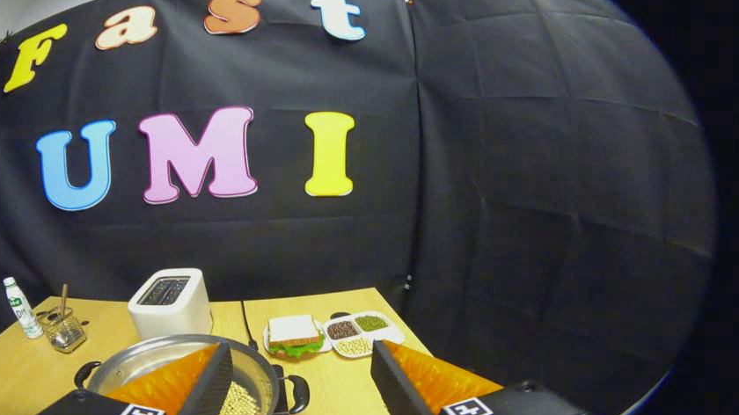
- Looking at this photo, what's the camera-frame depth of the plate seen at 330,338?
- about 54.8 centimetres
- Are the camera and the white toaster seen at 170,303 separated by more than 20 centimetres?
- yes
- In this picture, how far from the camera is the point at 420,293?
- about 108.7 centimetres
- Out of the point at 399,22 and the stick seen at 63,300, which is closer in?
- the stick seen at 63,300
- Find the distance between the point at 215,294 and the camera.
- about 81.2 centimetres
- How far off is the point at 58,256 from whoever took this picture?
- about 49.1 centimetres
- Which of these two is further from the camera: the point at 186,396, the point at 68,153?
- the point at 68,153
